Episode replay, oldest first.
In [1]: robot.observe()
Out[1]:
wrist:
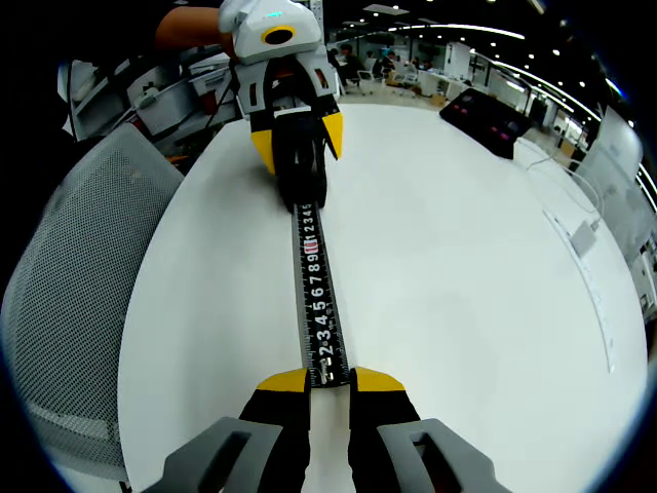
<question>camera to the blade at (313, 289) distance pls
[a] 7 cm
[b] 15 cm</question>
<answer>[b] 15 cm</answer>
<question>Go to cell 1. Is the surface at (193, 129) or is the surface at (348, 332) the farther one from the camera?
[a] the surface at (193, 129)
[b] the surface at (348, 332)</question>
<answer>[a] the surface at (193, 129)</answer>
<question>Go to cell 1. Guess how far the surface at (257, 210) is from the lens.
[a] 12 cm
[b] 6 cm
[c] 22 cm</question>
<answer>[c] 22 cm</answer>
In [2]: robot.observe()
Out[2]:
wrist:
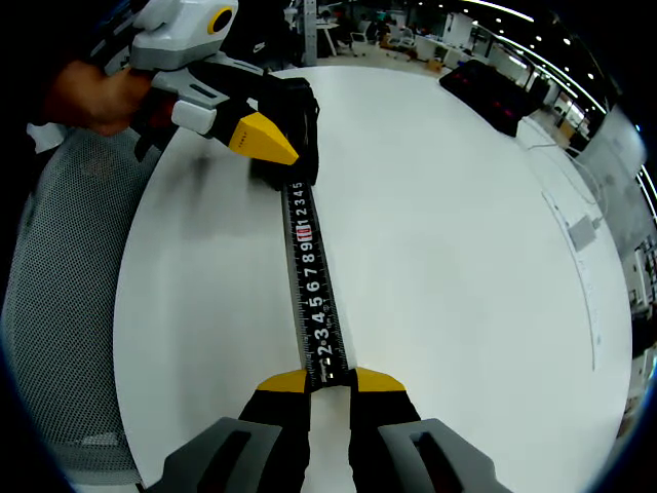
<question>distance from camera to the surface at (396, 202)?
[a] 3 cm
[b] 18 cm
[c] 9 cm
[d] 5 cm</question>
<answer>[b] 18 cm</answer>
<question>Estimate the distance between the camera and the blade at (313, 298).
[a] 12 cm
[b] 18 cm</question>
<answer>[a] 12 cm</answer>
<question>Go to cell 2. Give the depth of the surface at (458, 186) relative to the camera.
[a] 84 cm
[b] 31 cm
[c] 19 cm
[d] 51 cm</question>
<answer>[c] 19 cm</answer>
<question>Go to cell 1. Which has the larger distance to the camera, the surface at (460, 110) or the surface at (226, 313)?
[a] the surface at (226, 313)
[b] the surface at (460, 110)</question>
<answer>[b] the surface at (460, 110)</answer>
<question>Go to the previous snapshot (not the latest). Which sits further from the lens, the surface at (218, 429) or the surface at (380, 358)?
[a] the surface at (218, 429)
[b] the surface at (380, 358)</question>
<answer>[b] the surface at (380, 358)</answer>
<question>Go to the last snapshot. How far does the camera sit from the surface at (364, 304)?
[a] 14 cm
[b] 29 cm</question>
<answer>[a] 14 cm</answer>
